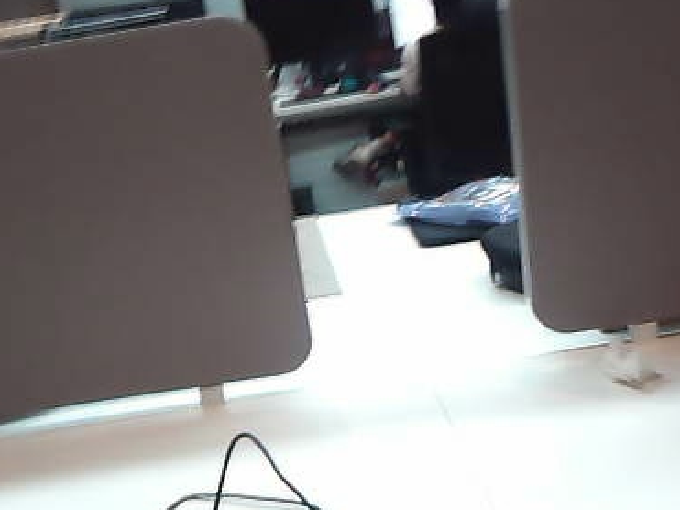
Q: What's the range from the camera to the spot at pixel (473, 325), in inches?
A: 35.2 in
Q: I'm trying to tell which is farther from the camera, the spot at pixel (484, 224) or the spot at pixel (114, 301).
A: the spot at pixel (484, 224)
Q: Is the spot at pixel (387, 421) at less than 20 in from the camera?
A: no
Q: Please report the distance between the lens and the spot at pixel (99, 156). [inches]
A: 27.0 in
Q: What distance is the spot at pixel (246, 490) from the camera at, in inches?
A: 24.4 in
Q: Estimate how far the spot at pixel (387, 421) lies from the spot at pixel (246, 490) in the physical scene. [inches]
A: 5.7 in
